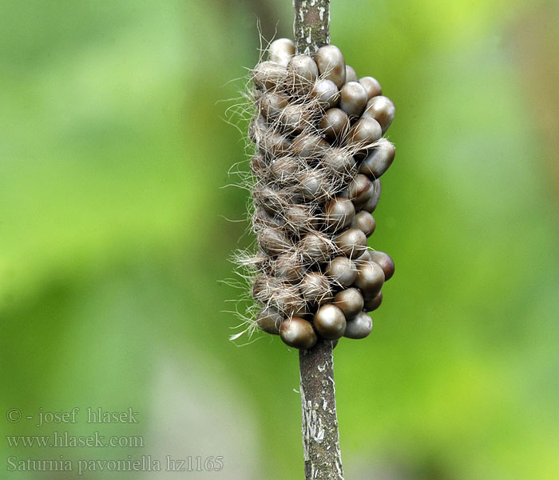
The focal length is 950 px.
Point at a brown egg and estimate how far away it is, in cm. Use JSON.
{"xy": [331, 64], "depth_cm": 4.3}
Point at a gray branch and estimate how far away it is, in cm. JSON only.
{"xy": [319, 414], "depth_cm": 4.4}
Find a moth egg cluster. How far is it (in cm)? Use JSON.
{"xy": [317, 194], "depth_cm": 4.4}
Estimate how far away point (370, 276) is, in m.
0.044
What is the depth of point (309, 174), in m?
0.043
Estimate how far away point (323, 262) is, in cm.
4.4
